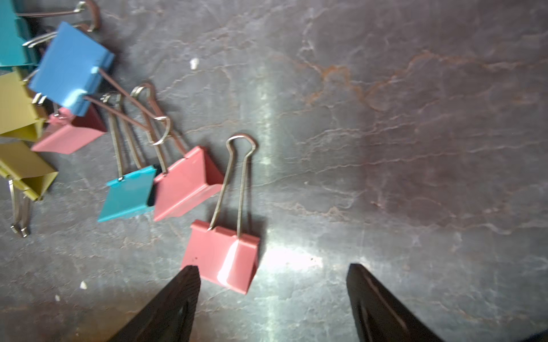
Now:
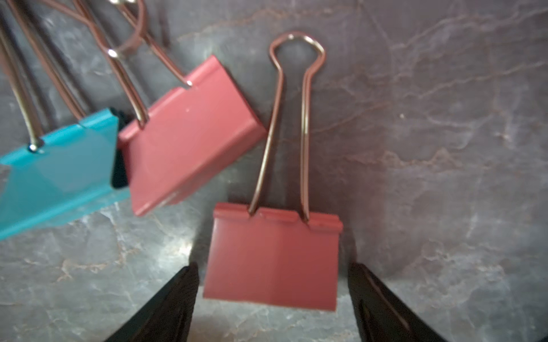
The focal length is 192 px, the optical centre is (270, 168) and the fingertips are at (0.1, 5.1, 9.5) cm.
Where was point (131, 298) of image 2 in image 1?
[153, 266]
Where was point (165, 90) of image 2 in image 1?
[178, 156]
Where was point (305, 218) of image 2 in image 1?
[237, 236]
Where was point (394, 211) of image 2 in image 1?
[304, 243]
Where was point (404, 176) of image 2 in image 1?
[309, 221]
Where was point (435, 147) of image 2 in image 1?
[329, 205]
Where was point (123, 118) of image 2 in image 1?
[158, 168]
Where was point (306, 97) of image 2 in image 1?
[246, 167]
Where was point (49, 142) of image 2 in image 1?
[126, 177]
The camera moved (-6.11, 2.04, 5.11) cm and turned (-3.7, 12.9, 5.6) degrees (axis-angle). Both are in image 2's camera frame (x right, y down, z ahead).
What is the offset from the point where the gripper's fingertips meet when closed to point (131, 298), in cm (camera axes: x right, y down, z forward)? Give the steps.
In image 1: (153, 266)
Lens distortion: small, but non-square pixels can throw off triangulation
Estimated depth ~ 10.2 cm
Right of the camera ~ -7.4 cm
Down from the camera ~ 6.5 cm
Offset = (right, down, depth) - fingertips = (-7.4, 6.5, 10.2) - (0.1, 5.1, 9.5) = (-7.5, 1.4, 0.7) cm
Would the fingertips close on that exact spot? no
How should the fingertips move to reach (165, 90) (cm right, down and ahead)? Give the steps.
In image 1: (178, 156)
Lens distortion: small
Corrected for the turn = (178, 156) rotated by (3.7, -12.9, -5.6) degrees = (115, 153)
Shift in y = 153 - 90 = 63 px
Pixels from centre = 153 - 168 = -15 px
Depth = (focal length * move down - pixels from centre * move ahead) / shift = (192 * 2.04 - (-15) * 5.11) / 63 = (391.68 - (-76.65)) / 63 = 468.33 / 63 = 7.4 cm
Right of the camera ~ -4.1 cm
Down from the camera ~ -2.8 cm
Offset = (right, down, depth) - fingertips = (-4.1, -2.8, 7.4) - (0.1, 5.1, 9.5) = (-4.2, -7.9, -2.1) cm
Would the fingertips close on that exact spot? no
